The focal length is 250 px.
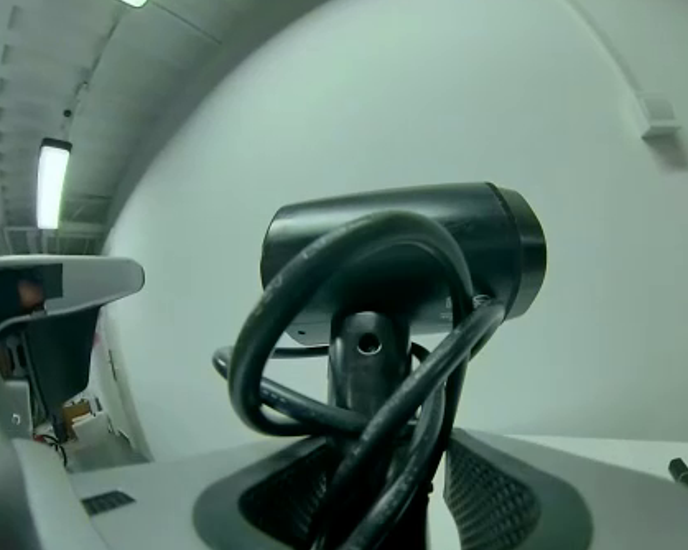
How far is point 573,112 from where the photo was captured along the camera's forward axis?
31.8 centimetres

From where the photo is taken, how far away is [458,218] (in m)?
0.101

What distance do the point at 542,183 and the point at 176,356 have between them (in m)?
1.531

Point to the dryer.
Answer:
[400, 249]

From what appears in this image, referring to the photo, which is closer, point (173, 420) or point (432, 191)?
point (432, 191)

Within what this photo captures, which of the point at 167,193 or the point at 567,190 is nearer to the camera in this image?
the point at 567,190

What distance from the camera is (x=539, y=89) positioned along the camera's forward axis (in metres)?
0.353

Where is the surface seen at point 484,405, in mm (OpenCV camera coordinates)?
(269, 255, 393)

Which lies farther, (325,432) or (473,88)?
(473,88)

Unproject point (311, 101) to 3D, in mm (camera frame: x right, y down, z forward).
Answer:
(-106, -500, 659)

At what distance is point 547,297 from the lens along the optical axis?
348 mm

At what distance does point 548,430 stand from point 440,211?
51.4 cm

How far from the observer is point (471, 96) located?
1.408 feet

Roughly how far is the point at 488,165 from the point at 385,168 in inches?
8.48

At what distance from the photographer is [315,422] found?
8.4 centimetres

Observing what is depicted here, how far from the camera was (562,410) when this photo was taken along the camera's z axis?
30.9cm

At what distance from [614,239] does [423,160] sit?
402 millimetres

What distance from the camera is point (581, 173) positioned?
317 mm
